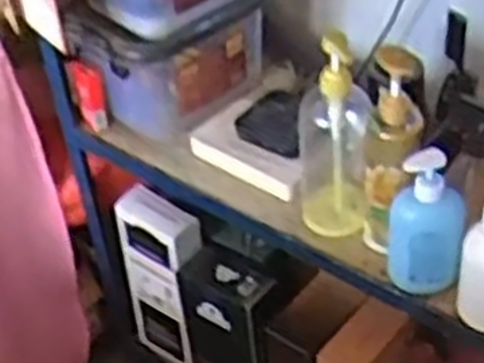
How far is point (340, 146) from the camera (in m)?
1.139
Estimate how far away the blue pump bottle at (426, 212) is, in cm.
111.7
